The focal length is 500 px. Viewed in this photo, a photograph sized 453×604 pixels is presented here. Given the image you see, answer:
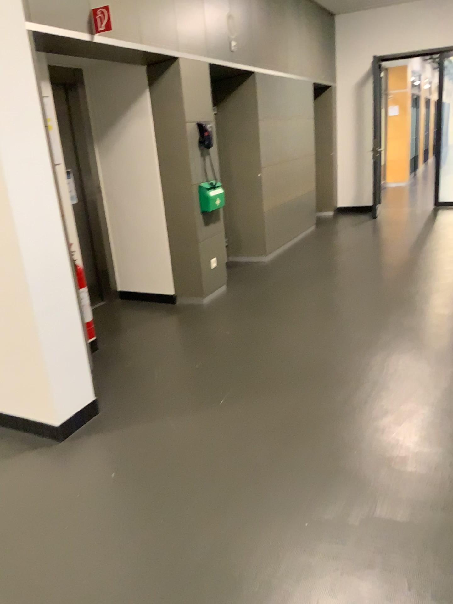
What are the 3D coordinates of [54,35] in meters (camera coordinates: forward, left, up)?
(2.88, 0.98, 1.49)

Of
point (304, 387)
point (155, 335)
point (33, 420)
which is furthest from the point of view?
point (155, 335)

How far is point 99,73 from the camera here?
168 inches

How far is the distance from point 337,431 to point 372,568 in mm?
850

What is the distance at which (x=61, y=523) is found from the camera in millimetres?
2059

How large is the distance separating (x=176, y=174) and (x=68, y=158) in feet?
3.32

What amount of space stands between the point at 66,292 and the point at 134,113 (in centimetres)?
228

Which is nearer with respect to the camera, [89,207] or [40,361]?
[40,361]

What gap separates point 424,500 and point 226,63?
398cm

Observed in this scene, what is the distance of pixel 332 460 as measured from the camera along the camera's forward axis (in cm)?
231

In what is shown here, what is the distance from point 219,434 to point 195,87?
10.1 ft

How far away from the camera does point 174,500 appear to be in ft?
7.02

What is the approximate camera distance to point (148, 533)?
6.45 feet

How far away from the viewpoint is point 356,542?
1839 millimetres

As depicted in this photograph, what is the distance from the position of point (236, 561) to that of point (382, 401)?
1.34 metres

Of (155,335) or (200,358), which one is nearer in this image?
(200,358)

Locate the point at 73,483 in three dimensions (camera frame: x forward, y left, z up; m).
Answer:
(2.31, 0.70, -0.86)

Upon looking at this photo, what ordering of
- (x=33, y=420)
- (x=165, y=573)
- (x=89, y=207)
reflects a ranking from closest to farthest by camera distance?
(x=165, y=573) → (x=33, y=420) → (x=89, y=207)

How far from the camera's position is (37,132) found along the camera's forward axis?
2.39 m

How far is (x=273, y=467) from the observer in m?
2.29

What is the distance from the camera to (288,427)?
8.55 feet

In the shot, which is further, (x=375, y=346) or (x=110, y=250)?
(x=110, y=250)

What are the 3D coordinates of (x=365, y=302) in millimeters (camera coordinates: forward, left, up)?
(4418, -1233, -58)
